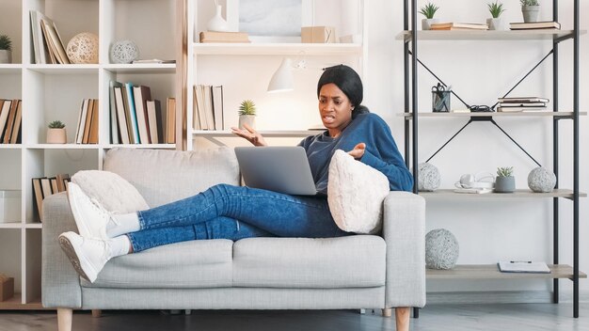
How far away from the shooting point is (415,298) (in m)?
3.05

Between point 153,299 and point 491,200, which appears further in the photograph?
point 491,200

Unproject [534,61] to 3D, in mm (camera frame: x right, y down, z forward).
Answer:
(1298, -561, 4215)

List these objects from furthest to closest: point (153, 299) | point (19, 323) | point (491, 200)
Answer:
1. point (491, 200)
2. point (19, 323)
3. point (153, 299)

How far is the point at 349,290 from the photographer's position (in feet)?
9.91

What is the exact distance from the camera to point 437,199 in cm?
419

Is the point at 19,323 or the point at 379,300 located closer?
the point at 379,300

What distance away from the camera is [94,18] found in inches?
166

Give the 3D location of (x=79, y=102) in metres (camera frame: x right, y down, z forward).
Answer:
(-1.17, -0.34, 4.23)

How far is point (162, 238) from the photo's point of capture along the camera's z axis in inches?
118

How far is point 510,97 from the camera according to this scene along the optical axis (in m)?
4.17

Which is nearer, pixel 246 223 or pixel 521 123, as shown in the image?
pixel 246 223

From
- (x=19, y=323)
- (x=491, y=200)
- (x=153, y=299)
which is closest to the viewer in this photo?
(x=153, y=299)

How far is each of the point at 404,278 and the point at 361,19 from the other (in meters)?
1.54

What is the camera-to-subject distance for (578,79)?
12.4 ft

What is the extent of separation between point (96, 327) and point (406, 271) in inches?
57.0

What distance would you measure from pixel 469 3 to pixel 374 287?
75.5 inches

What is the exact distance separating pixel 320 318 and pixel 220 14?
1607 mm

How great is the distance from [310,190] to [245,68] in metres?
1.23

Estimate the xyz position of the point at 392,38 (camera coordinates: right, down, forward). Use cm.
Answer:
(53, -69, 423)

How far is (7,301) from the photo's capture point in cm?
387

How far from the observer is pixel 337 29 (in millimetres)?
4230

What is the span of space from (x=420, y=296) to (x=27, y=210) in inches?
78.7
